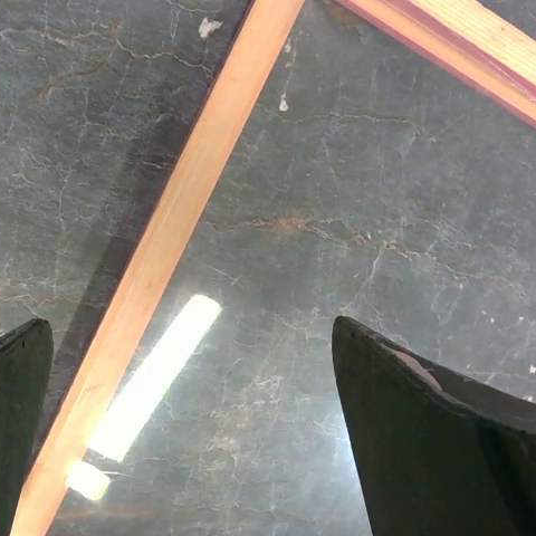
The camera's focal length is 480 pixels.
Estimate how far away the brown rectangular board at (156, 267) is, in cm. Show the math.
Physical size ≈ 2.0 cm
Endpoints: (133, 256), (171, 274)
Size in the image = √((171 - 133)² + (274 - 256)²) = 42 px
Depth = focal length × physical size / size in the image = 480 × 2.0 / 42 = 22.9 cm
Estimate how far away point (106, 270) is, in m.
0.214
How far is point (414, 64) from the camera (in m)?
0.239
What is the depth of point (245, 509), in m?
0.276
